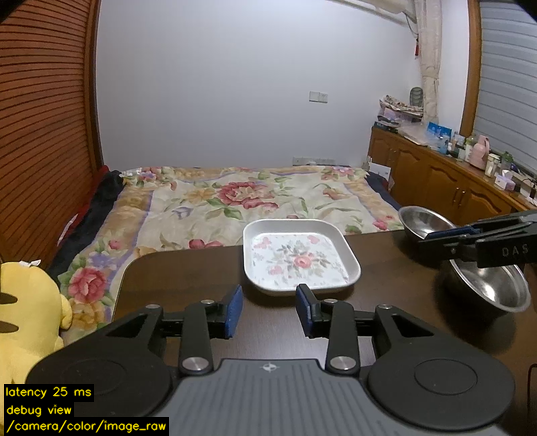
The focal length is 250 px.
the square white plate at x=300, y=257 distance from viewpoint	352 mm
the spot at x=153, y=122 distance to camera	1689 mm
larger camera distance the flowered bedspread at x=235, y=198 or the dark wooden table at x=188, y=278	The flowered bedspread
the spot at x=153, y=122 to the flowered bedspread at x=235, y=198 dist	1231 mm
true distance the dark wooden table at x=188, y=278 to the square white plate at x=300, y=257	157 mm
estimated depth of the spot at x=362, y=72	1778 mm
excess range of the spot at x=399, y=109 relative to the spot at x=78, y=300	1283 mm
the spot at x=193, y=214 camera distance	938 mm
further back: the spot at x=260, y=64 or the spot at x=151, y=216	The spot at x=260, y=64
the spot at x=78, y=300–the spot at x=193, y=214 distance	554 mm
